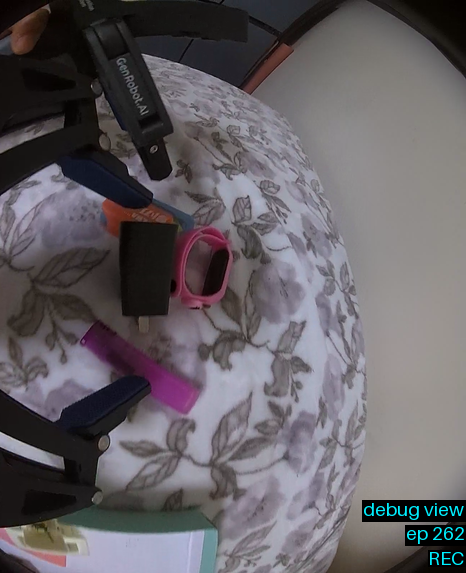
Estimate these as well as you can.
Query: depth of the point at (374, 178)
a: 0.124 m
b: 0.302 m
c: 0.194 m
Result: b
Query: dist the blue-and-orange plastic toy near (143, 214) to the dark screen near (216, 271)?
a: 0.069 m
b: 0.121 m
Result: a
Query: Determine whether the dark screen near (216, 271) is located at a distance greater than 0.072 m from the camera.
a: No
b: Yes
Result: b
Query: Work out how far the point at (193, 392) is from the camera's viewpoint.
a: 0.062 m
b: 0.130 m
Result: b
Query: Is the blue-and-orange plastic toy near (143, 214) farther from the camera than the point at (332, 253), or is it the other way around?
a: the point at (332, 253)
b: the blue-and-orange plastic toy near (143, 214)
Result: a
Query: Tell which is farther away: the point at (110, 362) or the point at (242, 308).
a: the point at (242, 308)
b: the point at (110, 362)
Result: a
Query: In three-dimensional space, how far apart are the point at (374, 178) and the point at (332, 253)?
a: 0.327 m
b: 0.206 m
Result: b
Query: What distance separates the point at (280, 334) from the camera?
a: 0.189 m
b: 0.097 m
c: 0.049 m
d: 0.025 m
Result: a
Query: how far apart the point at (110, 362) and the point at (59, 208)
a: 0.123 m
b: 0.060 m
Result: a
